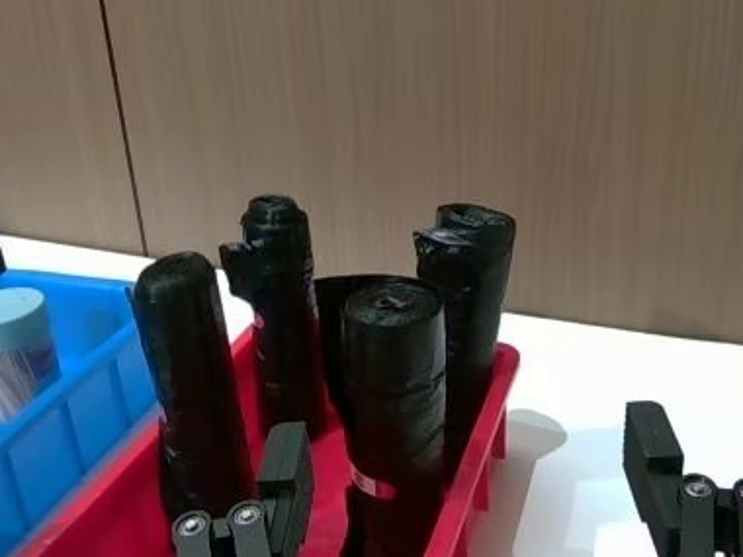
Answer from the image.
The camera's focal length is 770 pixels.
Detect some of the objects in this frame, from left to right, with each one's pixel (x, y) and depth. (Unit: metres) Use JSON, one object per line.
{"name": "black plastic roll", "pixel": [178, 311], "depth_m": 0.359}
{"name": "black plastic roll", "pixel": [270, 268], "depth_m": 0.447}
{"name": "black plastic roll", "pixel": [331, 292], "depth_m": 0.360}
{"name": "black plastic roll", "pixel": [466, 257], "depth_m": 0.419}

